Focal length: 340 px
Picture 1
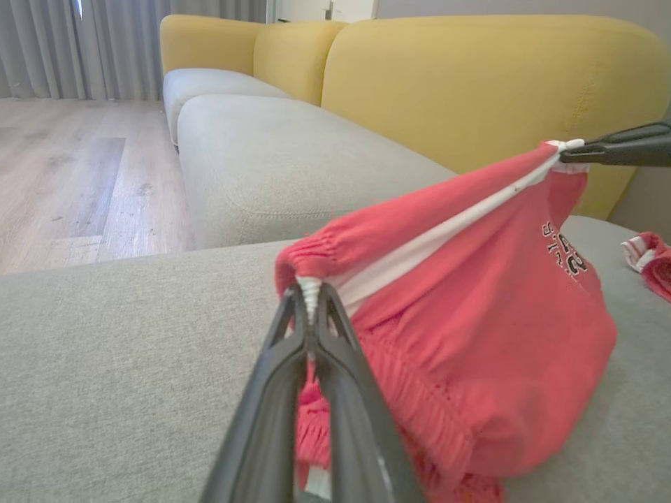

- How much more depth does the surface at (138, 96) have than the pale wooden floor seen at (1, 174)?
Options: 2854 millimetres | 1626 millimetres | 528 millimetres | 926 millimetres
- 1626 millimetres
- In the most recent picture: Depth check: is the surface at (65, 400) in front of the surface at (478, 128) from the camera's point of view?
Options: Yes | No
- Yes
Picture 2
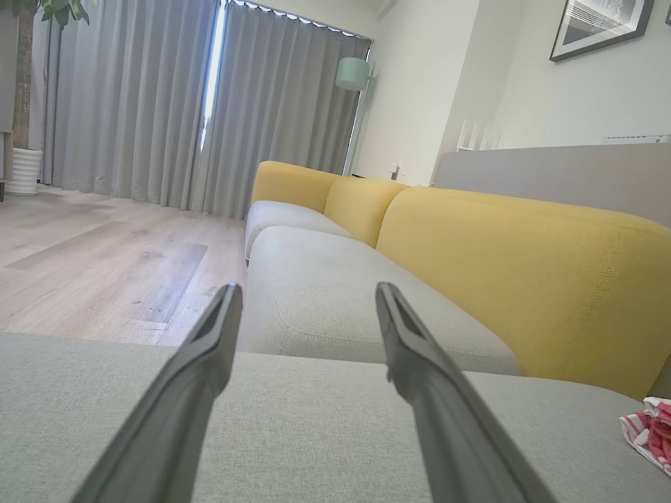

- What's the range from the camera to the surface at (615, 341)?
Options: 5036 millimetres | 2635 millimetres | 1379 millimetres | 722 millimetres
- 722 millimetres
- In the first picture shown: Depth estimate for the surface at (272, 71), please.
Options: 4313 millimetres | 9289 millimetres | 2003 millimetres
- 2003 millimetres
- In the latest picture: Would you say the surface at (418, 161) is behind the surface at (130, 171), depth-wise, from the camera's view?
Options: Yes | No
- No
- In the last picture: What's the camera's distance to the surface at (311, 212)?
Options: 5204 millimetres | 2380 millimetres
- 2380 millimetres
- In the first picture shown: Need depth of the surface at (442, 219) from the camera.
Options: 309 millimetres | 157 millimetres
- 157 millimetres
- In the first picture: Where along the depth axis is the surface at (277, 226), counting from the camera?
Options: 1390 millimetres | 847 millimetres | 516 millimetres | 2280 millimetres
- 516 millimetres
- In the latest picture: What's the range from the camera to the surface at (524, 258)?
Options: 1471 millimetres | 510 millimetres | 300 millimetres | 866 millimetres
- 866 millimetres
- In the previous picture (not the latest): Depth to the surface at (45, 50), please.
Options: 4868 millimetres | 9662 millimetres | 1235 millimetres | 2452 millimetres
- 2452 millimetres
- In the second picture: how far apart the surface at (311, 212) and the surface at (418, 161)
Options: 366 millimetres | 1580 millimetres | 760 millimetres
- 760 millimetres
